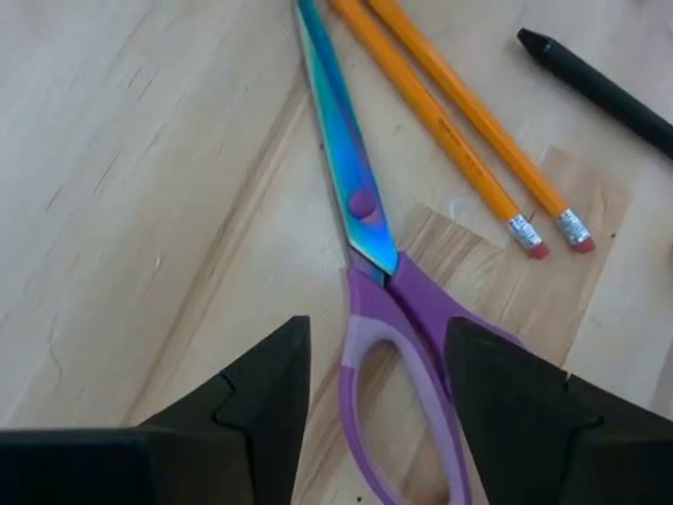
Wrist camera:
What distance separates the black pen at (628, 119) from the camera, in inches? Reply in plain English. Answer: In camera coordinates, the black pen at (628, 119) has a depth of 7.3 in.
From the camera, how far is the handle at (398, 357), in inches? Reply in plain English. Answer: The distance between the lens and the handle at (398, 357) is 6.6 in.
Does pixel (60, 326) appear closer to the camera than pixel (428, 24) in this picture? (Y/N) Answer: Y
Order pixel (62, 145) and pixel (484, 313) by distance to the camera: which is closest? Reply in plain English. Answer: Of pixel (62, 145) and pixel (484, 313), nearest the camera position is pixel (62, 145).
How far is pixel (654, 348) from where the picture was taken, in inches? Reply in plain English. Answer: Relative to the camera, pixel (654, 348) sits at a depth of 7.4 in.
